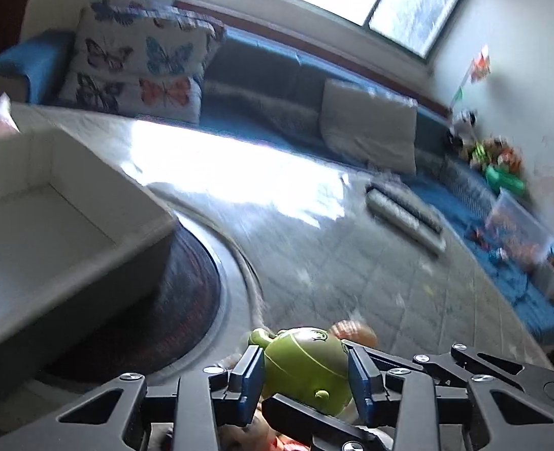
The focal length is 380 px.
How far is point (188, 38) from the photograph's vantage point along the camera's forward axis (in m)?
1.392

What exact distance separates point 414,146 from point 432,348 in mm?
1933

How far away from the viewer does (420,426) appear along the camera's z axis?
6.9 cm

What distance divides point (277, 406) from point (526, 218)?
1.852 metres

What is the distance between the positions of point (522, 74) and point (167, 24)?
2.007m

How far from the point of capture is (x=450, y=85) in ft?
7.874

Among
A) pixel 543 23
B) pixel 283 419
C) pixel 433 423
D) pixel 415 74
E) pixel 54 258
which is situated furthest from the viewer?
pixel 415 74

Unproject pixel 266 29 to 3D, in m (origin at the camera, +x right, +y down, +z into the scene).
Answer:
(-0.078, -1.154, 2.015)

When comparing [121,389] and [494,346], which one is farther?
[494,346]

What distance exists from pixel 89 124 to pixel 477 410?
1.799 feet

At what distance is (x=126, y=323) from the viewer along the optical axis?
10.05 inches

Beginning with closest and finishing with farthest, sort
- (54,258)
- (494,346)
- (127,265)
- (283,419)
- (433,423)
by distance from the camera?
(433,423), (283,419), (127,265), (54,258), (494,346)

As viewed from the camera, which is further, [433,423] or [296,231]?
[296,231]

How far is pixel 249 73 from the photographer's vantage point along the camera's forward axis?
1.721 metres

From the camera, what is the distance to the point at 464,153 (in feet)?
6.918

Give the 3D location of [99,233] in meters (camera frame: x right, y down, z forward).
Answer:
(-0.160, 0.004, 0.313)

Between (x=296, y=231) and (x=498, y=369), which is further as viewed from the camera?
(x=296, y=231)

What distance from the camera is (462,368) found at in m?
0.175

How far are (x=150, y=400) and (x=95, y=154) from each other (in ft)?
0.911

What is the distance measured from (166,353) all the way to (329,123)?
1784mm

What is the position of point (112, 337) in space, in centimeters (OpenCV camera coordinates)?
(-11.7, 7.5, 24.0)

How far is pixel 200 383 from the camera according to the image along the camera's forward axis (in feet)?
0.304

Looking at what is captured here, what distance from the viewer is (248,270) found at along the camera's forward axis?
358mm
